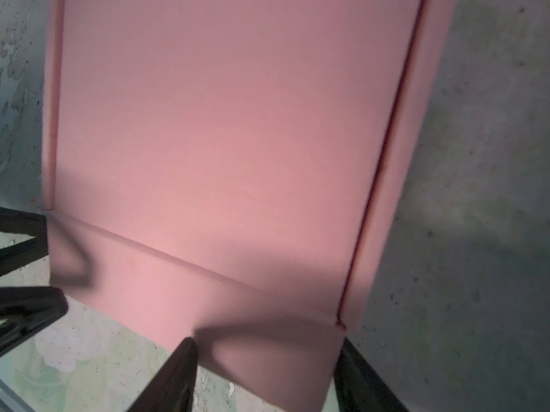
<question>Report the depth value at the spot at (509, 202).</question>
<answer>Approx. 10.0cm</answer>
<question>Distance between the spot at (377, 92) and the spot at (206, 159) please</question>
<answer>Approx. 5.5cm</answer>
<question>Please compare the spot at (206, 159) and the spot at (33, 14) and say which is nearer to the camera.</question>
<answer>The spot at (206, 159)</answer>
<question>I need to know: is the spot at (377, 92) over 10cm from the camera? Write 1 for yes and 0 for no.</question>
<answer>0</answer>
